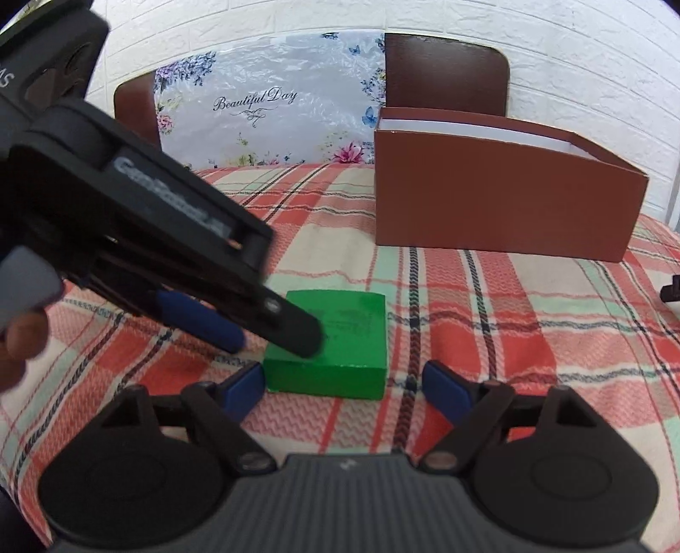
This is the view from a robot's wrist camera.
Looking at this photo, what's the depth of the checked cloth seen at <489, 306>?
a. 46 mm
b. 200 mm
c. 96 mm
b
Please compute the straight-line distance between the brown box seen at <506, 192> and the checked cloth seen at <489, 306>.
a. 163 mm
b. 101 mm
b
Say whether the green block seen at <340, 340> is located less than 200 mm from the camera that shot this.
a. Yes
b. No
a
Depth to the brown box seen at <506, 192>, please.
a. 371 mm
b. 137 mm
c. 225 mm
c
